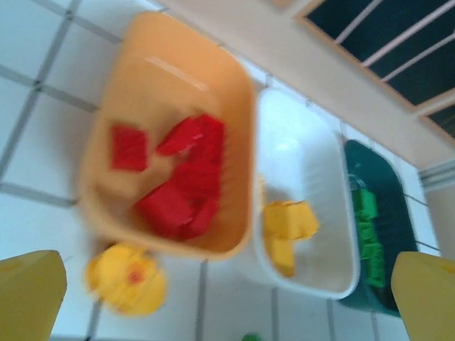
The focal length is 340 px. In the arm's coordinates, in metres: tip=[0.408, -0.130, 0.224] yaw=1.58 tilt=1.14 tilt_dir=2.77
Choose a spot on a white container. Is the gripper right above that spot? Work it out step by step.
White container: at (301, 163)
Going straight down, the gripper lands at: (38, 314)
Error right in the picture: about 0.304 m
Error up in the picture: about 0.218 m
Picture right, in the arm's axes = (cos(yaw), sin(yaw)) = (cos(1.58), sin(1.58)) = (-0.009, 1.000)
Picture up, in the arm's axes = (-sin(yaw), cos(yaw)) = (-1.000, -0.009)
Move = error right * picture right + error up * picture up = 0.304 * (-0.009, 1.000) + 0.218 * (-1.000, -0.009) = (-0.221, 0.302) m
New position = tip + move = (0.408, -0.130) + (-0.221, 0.302) = (0.187, 0.172) m
Distance to move = sqrt((-0.221)^2 + 0.302^2) = 0.374 m
Lined up (within 0.02 m)? 0.374 >= 0.02, so no
